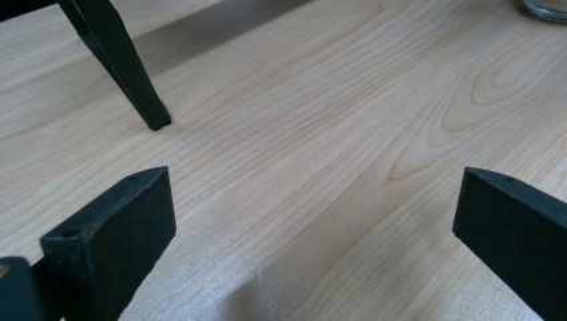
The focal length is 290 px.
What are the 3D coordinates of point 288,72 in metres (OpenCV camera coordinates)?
(0.002, -0.042, 0.138)

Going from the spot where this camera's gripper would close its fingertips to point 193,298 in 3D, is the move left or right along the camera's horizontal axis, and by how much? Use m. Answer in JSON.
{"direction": "left", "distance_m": 0.033}

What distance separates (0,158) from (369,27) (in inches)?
7.20

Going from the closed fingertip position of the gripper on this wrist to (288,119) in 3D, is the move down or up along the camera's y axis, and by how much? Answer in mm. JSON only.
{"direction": "up", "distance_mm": 24}

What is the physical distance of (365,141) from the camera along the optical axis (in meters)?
0.104

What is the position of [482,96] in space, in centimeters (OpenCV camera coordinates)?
(7.7, -2.5, 11.2)

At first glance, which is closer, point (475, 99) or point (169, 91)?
point (475, 99)

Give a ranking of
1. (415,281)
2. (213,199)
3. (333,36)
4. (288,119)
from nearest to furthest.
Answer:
(415,281)
(213,199)
(288,119)
(333,36)

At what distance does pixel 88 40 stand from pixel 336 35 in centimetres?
15.7

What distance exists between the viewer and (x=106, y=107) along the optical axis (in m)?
0.135

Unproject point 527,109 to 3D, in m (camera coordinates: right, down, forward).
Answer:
(0.089, -0.019, 0.105)

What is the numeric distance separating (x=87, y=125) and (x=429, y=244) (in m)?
0.142

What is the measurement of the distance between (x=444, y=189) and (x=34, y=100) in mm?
189

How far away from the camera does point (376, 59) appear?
136 millimetres

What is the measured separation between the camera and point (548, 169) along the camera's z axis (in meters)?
0.088

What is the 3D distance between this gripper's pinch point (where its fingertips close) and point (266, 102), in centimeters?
3.9

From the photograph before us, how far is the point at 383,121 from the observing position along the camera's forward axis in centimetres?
11.0

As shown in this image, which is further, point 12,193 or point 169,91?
point 169,91

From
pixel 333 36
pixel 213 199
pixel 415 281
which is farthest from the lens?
pixel 333 36

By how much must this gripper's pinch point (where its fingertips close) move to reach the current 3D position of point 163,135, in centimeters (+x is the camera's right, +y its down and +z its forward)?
(-5.9, -1.8, 0.5)

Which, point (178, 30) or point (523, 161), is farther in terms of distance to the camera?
point (178, 30)

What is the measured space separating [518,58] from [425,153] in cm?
7.3

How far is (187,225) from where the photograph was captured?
0.090 meters

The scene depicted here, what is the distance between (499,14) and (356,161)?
12.7cm

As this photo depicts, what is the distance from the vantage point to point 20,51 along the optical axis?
0.613 feet

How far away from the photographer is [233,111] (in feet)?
0.406

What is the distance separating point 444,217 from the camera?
0.082m
